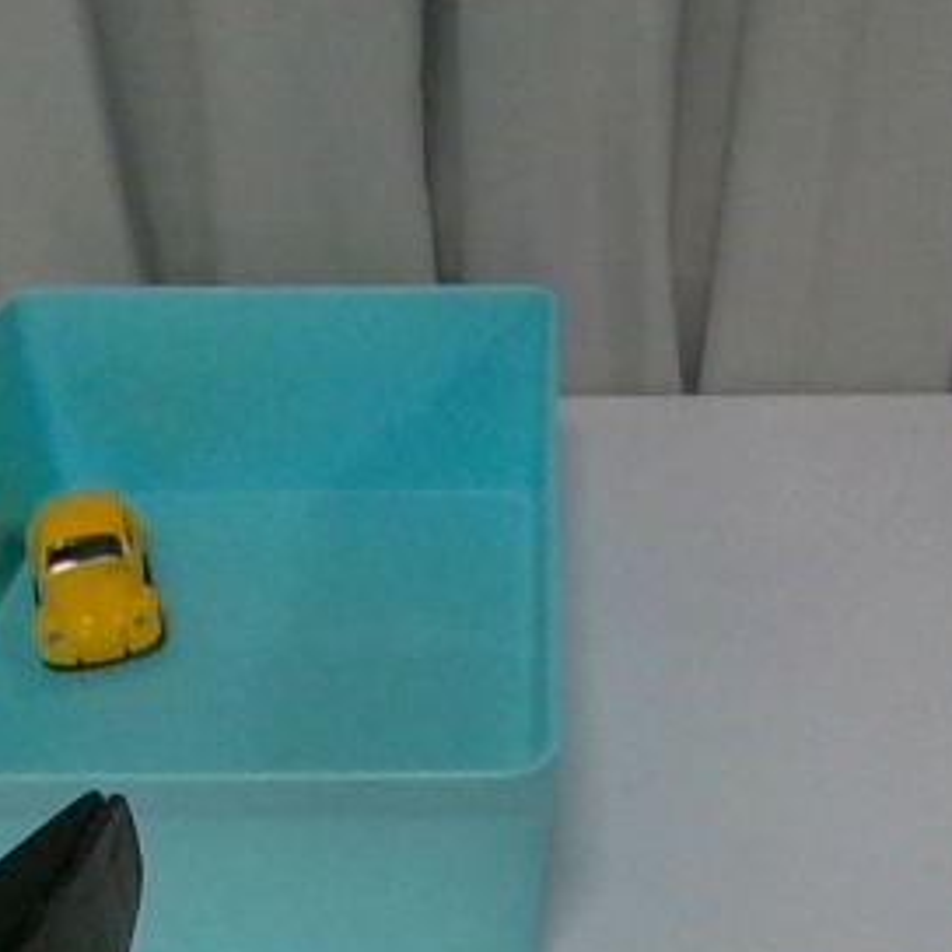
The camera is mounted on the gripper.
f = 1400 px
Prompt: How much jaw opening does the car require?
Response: 4.0 centimeters

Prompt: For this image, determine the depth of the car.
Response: 51.7 centimeters

